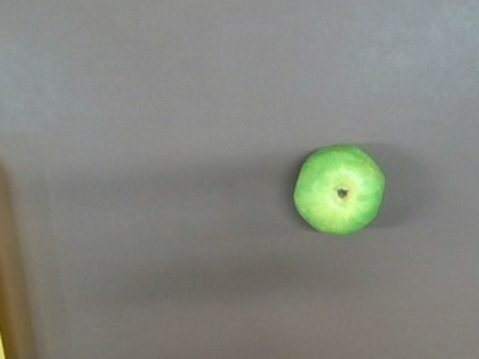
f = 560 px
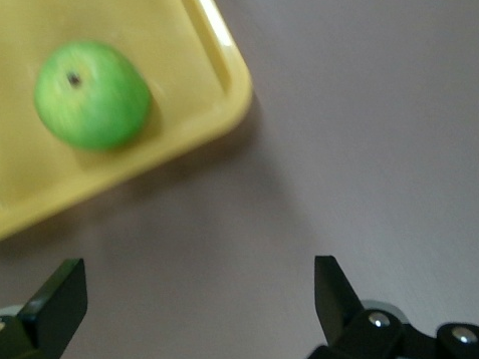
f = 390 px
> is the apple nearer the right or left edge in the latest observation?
Left.
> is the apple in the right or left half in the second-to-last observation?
Right.
